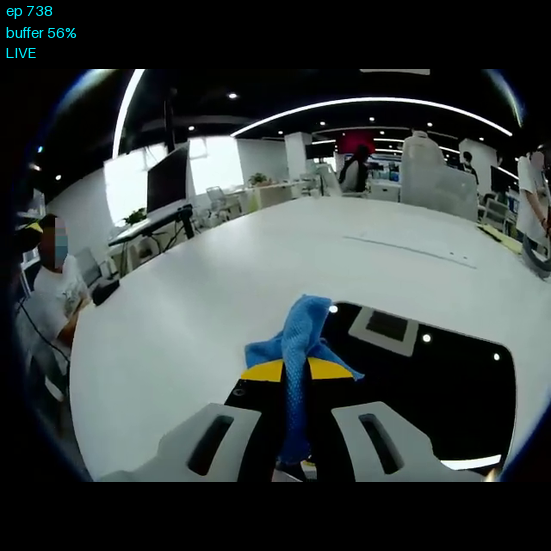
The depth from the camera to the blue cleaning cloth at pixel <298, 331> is 11.7cm.
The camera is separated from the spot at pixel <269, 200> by 345.3cm.
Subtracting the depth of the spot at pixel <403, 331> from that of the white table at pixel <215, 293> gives 10.1cm.
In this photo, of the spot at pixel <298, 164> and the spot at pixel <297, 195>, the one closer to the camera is the spot at pixel <297, 195>.
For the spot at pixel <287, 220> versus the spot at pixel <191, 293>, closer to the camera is the spot at pixel <191, 293>.
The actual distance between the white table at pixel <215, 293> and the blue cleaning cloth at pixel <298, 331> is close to 16.1cm.
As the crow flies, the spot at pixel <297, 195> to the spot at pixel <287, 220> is 421.5cm.
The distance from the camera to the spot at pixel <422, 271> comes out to 21.7cm.
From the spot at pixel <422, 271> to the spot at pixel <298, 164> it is 612.6cm.
